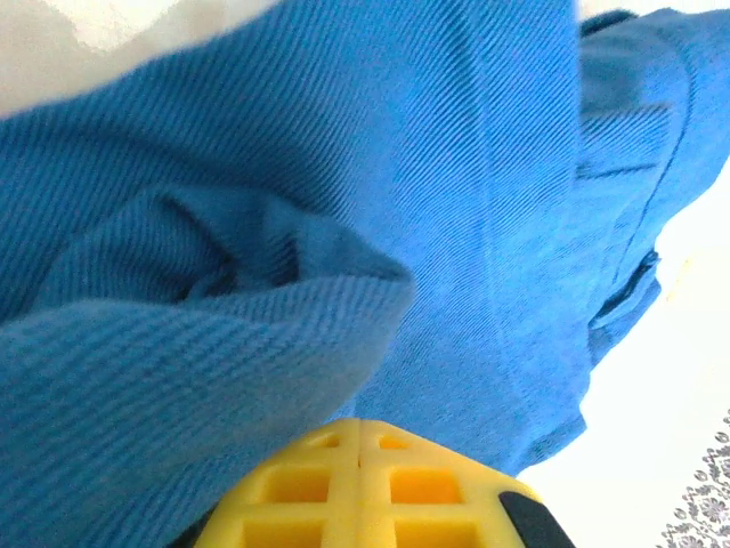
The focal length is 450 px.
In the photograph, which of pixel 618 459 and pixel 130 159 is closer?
pixel 130 159

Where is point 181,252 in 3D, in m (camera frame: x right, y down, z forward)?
(-0.038, -0.005, 0.096)

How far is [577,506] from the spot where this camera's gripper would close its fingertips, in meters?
0.447

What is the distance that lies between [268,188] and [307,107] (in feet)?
0.063

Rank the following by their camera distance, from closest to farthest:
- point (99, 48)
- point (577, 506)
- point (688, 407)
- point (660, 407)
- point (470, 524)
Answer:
1. point (470, 524)
2. point (99, 48)
3. point (577, 506)
4. point (660, 407)
5. point (688, 407)

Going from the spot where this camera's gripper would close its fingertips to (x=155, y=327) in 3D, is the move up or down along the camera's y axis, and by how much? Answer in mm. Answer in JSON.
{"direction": "up", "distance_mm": 28}

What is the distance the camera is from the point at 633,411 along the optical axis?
438mm

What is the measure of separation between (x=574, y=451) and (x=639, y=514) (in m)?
0.382

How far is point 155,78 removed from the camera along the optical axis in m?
0.092

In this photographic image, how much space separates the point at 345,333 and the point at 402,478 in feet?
0.082

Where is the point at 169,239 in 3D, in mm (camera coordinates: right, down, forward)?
(-40, -8, 94)

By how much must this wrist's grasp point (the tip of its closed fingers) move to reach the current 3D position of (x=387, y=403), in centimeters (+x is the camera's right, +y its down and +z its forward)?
(0.9, 0.7, 5.4)

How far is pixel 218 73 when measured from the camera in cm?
9.2

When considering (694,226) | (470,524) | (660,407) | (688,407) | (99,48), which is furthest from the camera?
(688,407)

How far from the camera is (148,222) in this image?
92 millimetres

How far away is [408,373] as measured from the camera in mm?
149

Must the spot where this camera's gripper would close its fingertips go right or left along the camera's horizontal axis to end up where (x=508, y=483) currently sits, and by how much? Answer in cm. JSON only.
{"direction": "right", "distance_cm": 2.2}

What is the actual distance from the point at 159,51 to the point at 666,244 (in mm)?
359

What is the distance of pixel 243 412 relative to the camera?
0.062m

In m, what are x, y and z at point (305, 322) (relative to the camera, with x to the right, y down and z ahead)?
(-0.008, 0.007, 0.071)

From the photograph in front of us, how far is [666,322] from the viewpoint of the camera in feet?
1.255

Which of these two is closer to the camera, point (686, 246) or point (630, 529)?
point (686, 246)

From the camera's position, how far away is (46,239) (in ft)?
0.292

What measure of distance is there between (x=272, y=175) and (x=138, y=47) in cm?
3.8

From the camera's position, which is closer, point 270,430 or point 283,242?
point 270,430

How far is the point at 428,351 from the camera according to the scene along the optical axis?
14.9cm

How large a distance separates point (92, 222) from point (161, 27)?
0.144 ft
